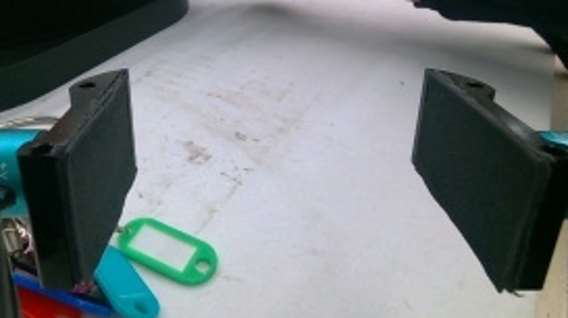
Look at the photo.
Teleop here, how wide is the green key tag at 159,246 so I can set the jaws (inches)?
Close to 0.8 inches.

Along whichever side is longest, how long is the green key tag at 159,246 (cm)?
It comes to about 4.6 centimetres.

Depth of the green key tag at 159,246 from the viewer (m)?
I'd say 0.207 metres.

